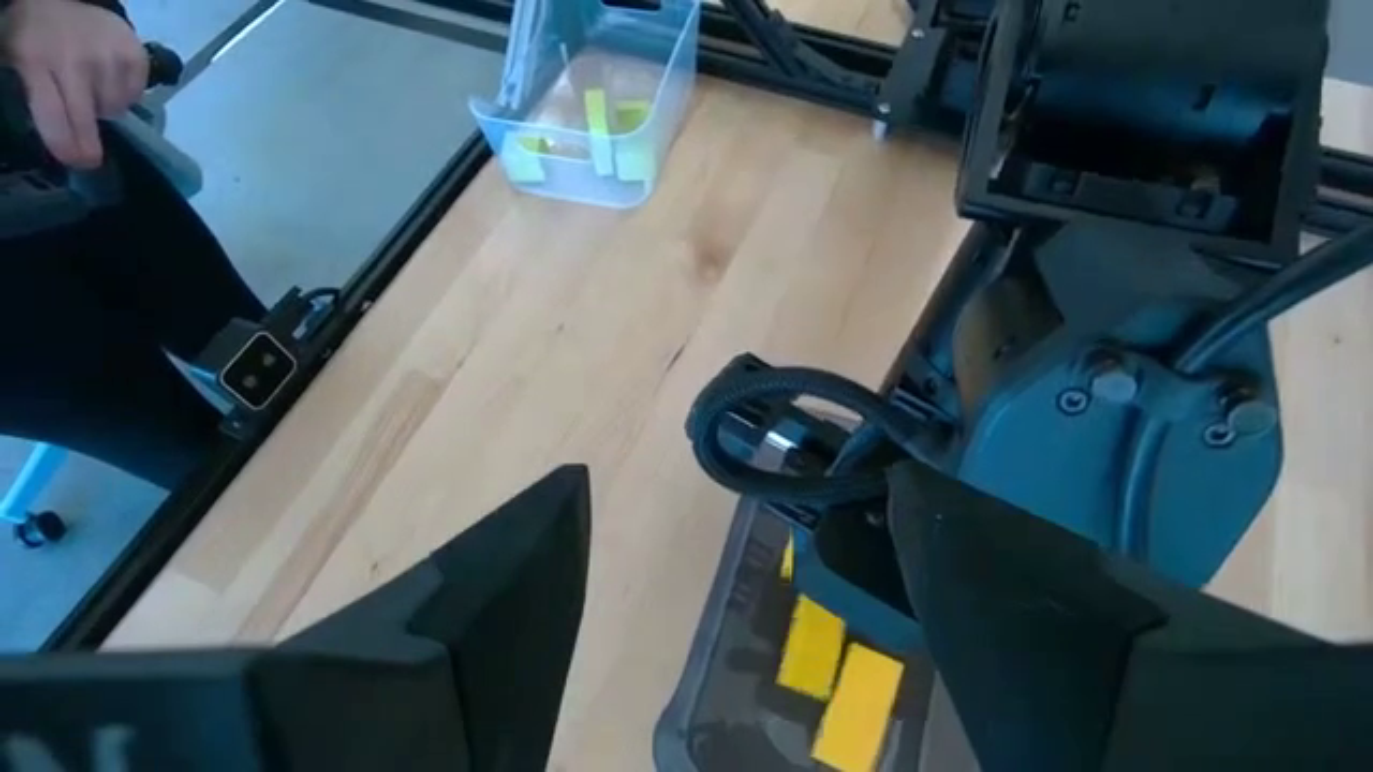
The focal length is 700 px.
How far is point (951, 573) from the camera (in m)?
0.090
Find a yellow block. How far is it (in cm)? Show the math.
Position in the image: (854, 719)
Endpoints: (830, 701), (887, 720)
Apparent span = √((887 − 830)² + (720 − 701)²) = 60 px
True span ≈ 3.1 cm
Distance = focal length × true span / apparent span = 700 × 3.1 / 60 = 36.2 cm
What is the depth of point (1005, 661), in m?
0.079
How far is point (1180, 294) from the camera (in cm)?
14.1
